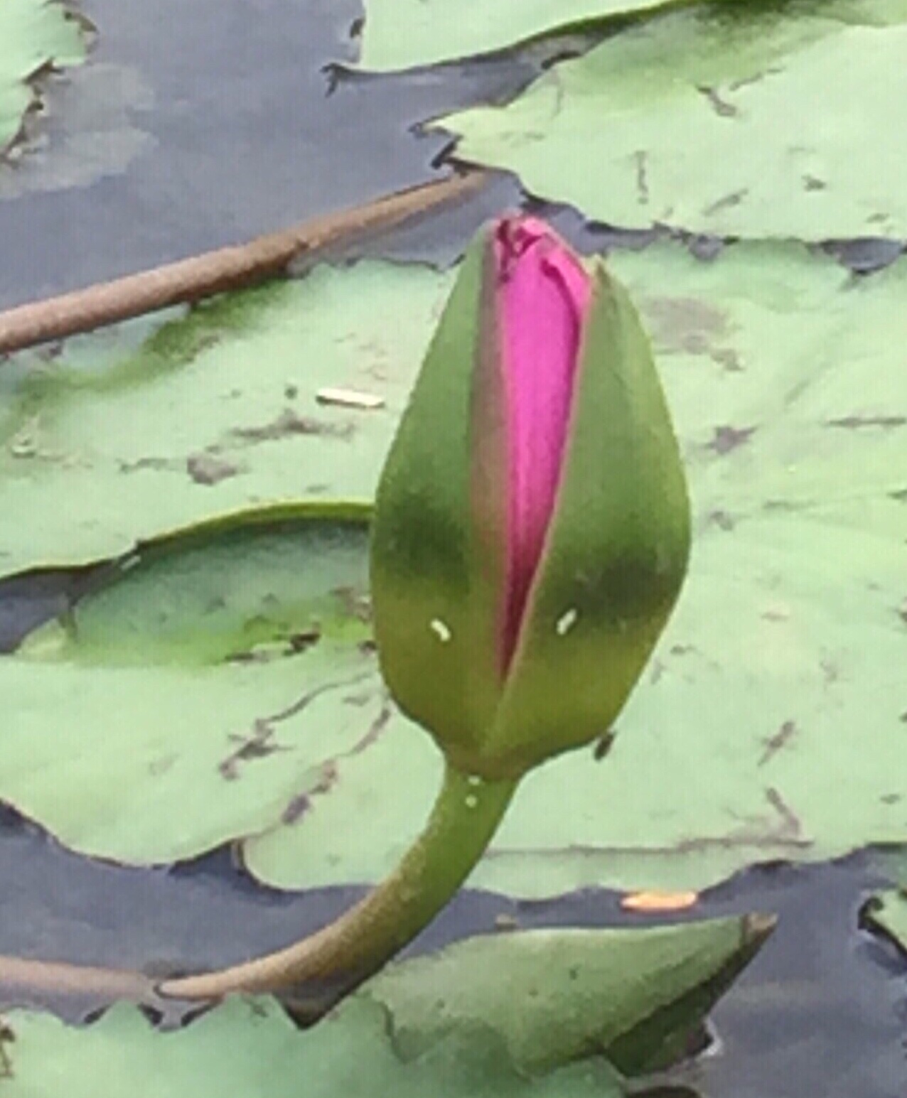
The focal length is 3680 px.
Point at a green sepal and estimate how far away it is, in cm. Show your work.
Location: (437, 536)
Edge pixels: (441, 747), (481, 233)
Span in the image = √((481 − 441)² + (747 − 233)²) = 516 px
Physical span ≈ 6.4 cm
Distance from the camera = focal length × physical span / span in the image = 3680 × 6.4 / 516 = 45.6 cm
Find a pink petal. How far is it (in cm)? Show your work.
Location: (535, 389)
Edge pixels: (505, 672), (541, 221)
Span in the image = √((541 − 505)² + (672 − 221)²) = 452 px
Physical span ≈ 5.5 cm
Distance from the camera = focal length × physical span / span in the image = 3680 × 5.5 / 452 = 44.8 cm
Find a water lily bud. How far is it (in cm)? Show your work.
Location: (529, 511)
Edge pixels: (503, 774), (547, 229)
Span in the image = √((547 − 503)² + (774 − 229)²) = 547 px
Physical span ≈ 6.7 cm
Distance from the camera = focal length × physical span / span in the image = 3680 × 6.7 / 547 = 45.1 cm
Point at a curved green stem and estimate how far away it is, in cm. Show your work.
Location: (381, 905)
Edge pixels: (177, 997), (516, 783)
Span in the image = √((516 − 177)² + (997 − 783)²) = 401 px
Physical span ≈ 5.6 cm
Distance from the camera = focal length × physical span / span in the image = 3680 × 5.6 / 401 = 51.4 cm
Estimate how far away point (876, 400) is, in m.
0.63
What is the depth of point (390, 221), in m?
0.72
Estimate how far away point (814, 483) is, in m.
0.61
